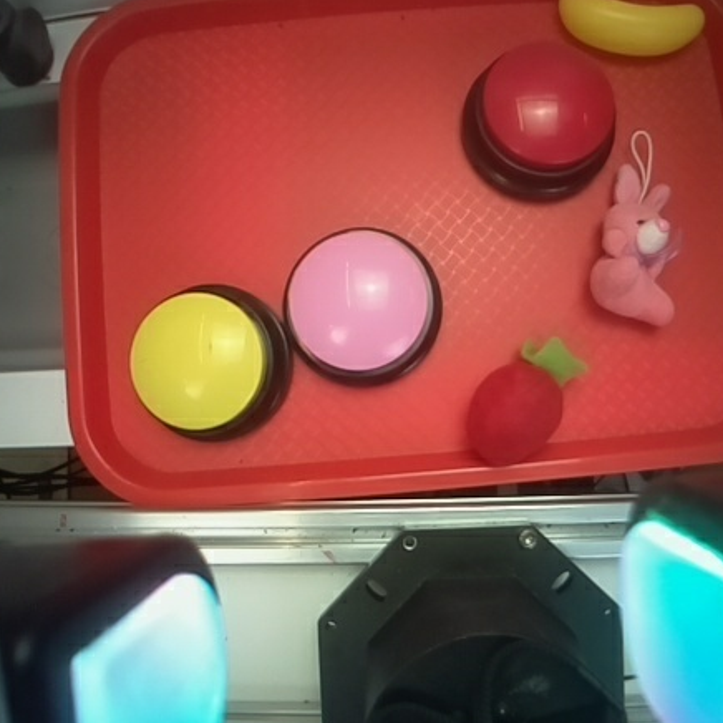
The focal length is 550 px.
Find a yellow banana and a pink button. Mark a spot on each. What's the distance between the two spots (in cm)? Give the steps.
Yellow banana: pixel (634, 20), depth ~ 31.3 cm
Pink button: pixel (362, 302), depth ~ 29.6 cm
Difference in the image plane ~ 23.5 cm
Depth difference = 31.3 - 29.6 = 1.7 cm
Straight-line distance = sqrt(difference in the image plane**2 + depth difference**2) = sqrt(23.5**2 + 1.7**2) = 23.6 cm
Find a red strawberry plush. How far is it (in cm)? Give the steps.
Position in the image: (514, 410)
Edge pixels: (476, 451), (571, 356)
Apparent size = sqrt((571 - 476)**2 + (451 - 356)**2) = 134 px
Physical size ~ 7.3 cm
Distance from the camera = focal length * physical size / apparent size = 550 * 7.3 / 134 = 30.0 cm
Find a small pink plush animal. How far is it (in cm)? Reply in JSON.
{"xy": [634, 252], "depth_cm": 28.9}
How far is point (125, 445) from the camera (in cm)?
32.5
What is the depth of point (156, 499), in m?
0.313
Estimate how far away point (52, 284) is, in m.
0.336
